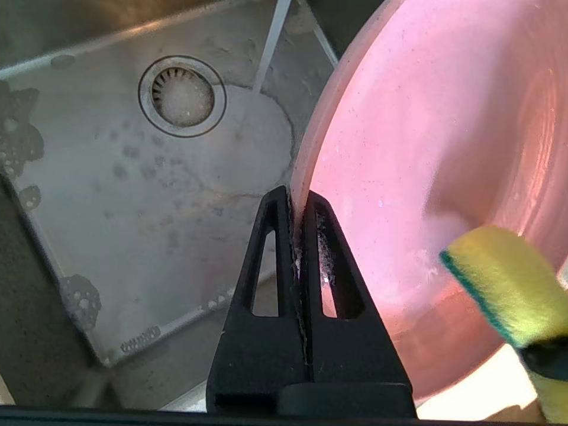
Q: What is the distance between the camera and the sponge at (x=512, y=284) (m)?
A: 0.172
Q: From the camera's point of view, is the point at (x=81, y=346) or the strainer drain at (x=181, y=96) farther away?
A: strainer drain at (x=181, y=96)
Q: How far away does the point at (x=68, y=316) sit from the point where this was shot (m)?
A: 0.412
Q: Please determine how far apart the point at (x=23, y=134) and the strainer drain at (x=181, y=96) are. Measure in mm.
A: 200
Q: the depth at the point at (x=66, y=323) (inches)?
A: 15.8
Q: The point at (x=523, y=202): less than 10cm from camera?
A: no
